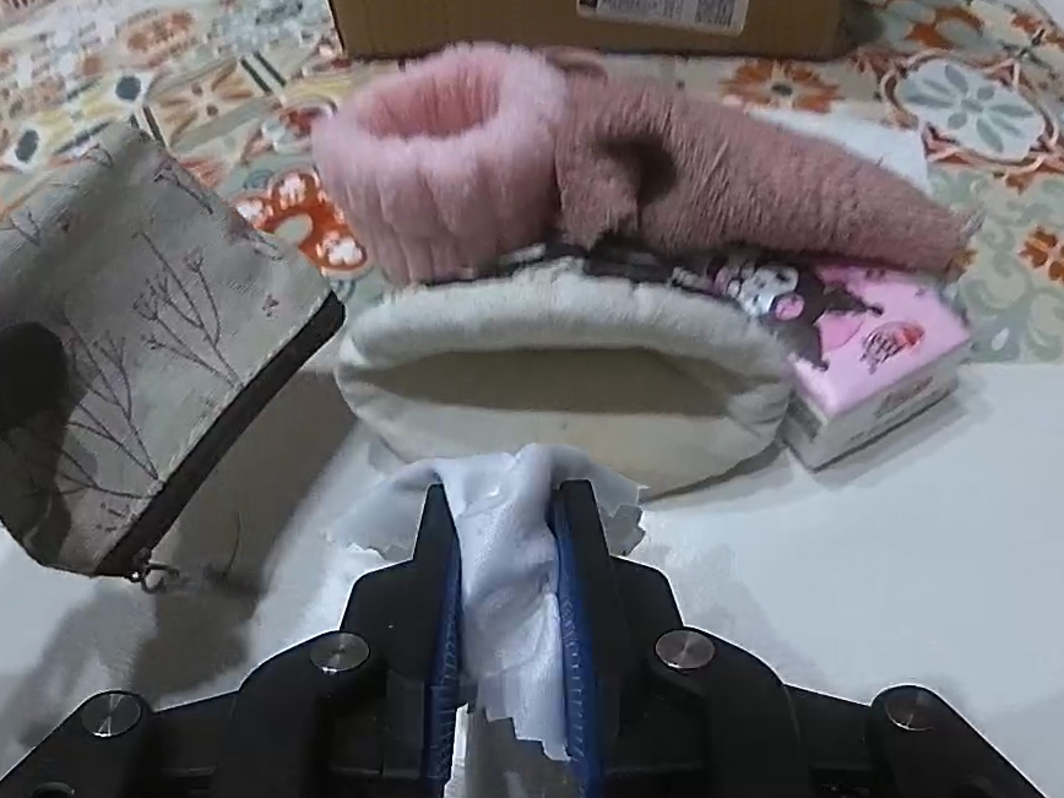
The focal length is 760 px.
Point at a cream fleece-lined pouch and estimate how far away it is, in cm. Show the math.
Pixel: (557, 383)
Endpoints: (340, 336), (791, 404)
Size in pixels = √((791 - 340)² + (404 - 336)²) = 456 px
True size ≈ 10.5 cm
Distance from the camera = focal length × true size / size in pixels = 760 × 10.5 / 456 = 17.5 cm
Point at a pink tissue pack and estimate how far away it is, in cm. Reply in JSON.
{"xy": [875, 370], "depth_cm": 16.2}
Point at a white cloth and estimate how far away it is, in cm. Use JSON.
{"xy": [514, 591], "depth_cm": 11.1}
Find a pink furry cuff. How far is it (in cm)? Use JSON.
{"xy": [446, 162], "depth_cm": 19.6}
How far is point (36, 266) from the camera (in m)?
0.142
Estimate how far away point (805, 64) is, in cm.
30.8
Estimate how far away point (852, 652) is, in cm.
14.3
